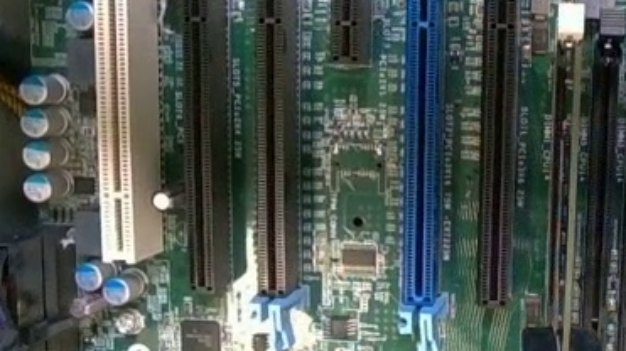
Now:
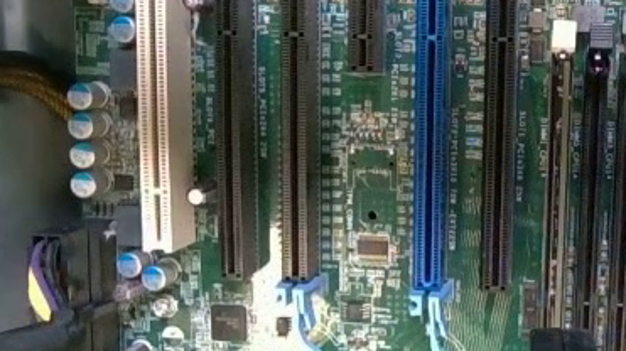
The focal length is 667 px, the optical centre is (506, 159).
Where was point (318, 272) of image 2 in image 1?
[298, 285]
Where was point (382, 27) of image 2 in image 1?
[368, 14]
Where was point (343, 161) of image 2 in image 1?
[326, 162]
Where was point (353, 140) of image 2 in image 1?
[337, 139]
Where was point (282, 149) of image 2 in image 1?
[258, 148]
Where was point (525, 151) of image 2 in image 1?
[527, 151]
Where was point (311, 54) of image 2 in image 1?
[289, 43]
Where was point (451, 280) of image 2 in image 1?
[445, 294]
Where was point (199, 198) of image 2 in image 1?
[166, 203]
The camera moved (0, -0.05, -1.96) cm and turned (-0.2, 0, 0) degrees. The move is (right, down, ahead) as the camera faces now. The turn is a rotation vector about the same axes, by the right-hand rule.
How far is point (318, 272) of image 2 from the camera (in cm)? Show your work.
Same point in image 1: (298, 285)
Lens distortion: small
Without the rotation = (298, 285) rotated by (0.2, 0, 0) degrees = (298, 283)
Disparity in x = 298 - 318 = -20 px
Pixels from centre = 298 - 506 = -208 px
Depth = (focal length * move right - pixels from centre * move ahead) / disparity = (667 * 0 - (-208) * (-1.96)) / (-20) = (0 - 407.68) / (-20) = -407.68 / (-20) = 20.4 cm
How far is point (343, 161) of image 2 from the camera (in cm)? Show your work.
Same point in image 1: (326, 162)
Lens distortion: small
Without the rotation = (326, 162) rotated by (0.2, 0, 0) degrees = (326, 160)
Disparity in x = 326 - 343 = -17 px
Pixels from centre = 326 - 506 = -180 px
Depth = (focal length * move right - pixels from centre * move ahead) / disparity = (667 * 0 - (-180) * (-1.96)) / (-17) = (0 - 352.8) / (-17) = -352.8 / (-17) = 20.8 cm
